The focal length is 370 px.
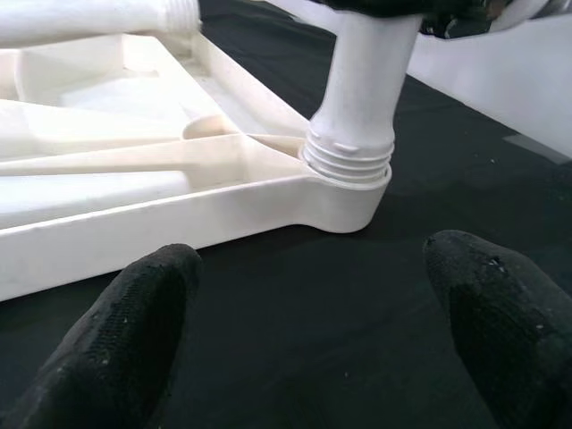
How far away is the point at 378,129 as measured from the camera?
0.193m

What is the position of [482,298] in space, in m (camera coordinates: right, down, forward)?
(0.038, 0.016, 0.071)

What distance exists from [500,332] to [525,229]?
0.243 metres

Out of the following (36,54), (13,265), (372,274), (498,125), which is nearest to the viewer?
(13,265)

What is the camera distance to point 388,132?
198 millimetres

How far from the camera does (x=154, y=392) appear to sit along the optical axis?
0.071 m

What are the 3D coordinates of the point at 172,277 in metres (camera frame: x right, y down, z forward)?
(-0.025, 0.013, 0.078)

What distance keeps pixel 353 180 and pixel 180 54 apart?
31.1 centimetres

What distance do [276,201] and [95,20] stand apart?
0.869ft

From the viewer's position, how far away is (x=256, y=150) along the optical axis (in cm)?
21.8

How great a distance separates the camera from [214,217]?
19.0 centimetres

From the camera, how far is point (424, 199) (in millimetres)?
278

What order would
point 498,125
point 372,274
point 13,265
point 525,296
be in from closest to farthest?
point 525,296 → point 13,265 → point 372,274 → point 498,125

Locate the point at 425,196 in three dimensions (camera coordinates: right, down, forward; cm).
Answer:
(10.6, -1.5, 28.1)

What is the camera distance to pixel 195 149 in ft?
0.690

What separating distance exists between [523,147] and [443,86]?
0.147 meters

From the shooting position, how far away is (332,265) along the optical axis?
8.33 inches

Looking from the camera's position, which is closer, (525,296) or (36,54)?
(525,296)

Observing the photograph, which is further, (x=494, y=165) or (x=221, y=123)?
(x=494, y=165)

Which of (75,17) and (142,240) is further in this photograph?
(75,17)

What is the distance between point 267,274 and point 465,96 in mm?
391

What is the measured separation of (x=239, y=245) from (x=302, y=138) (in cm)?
8.1

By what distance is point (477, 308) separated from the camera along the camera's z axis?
72 millimetres
